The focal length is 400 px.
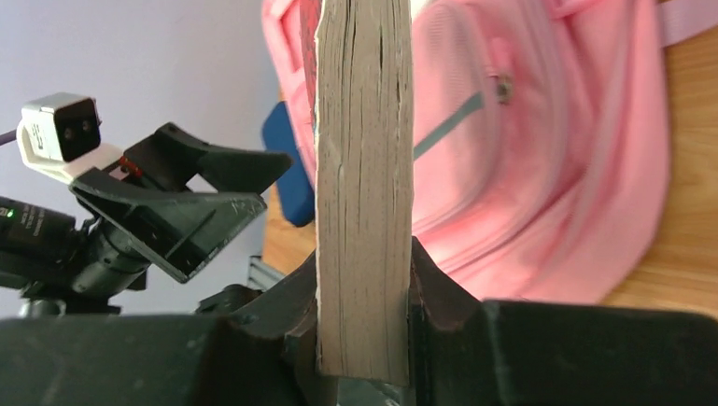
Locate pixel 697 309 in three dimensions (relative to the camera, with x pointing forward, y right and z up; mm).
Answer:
(211, 185, -58)

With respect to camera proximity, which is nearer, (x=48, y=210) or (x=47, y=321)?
(x=47, y=321)

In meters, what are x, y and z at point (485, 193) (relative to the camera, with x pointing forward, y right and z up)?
(0.241, 0.077, 0.006)

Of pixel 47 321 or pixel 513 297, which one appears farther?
pixel 513 297

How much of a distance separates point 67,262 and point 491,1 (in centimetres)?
37.6

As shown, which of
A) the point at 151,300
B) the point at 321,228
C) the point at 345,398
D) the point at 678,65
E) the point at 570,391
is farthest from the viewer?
the point at 151,300

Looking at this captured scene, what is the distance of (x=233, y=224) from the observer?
28.5 cm

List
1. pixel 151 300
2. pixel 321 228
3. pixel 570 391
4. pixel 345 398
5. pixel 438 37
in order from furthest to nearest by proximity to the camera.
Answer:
pixel 151 300 > pixel 345 398 > pixel 438 37 > pixel 321 228 > pixel 570 391

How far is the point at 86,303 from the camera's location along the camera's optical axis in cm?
36.2

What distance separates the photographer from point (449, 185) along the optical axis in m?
0.259

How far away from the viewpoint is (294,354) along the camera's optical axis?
64 millimetres

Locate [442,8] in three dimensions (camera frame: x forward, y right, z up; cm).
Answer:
(27.3, 5.8, 13.4)

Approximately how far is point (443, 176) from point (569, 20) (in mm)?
120

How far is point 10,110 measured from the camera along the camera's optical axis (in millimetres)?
638

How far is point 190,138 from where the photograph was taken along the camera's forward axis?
1.176 feet

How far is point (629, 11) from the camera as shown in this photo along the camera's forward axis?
8.38 inches

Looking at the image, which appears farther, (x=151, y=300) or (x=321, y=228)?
(x=151, y=300)

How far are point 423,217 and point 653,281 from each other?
5.58 inches

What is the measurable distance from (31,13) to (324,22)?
0.803 metres

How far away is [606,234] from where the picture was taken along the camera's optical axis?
21.6 centimetres

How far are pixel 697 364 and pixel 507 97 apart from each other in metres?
0.226

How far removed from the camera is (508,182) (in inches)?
9.31

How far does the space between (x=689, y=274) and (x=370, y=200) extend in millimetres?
224
